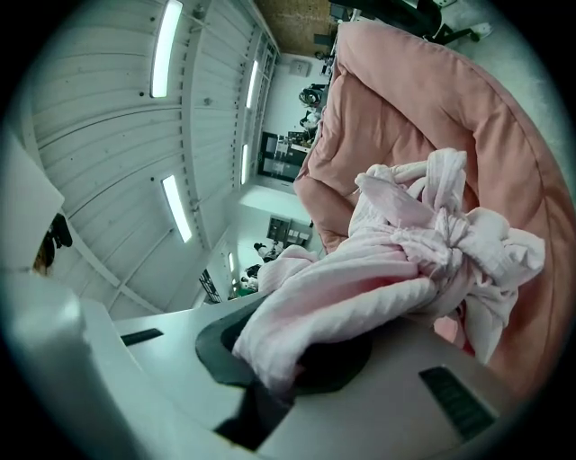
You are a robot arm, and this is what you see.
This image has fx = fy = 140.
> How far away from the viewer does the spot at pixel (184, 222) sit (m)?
Around 1.935 meters.
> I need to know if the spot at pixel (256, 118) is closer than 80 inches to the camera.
No.
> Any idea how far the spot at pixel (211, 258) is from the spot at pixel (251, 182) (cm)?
Around 299.0 centimeters.
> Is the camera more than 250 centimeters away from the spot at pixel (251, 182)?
Yes.
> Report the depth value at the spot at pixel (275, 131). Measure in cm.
Around 412.8 centimeters.
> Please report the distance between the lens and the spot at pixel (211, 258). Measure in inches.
Around 140.1 inches.
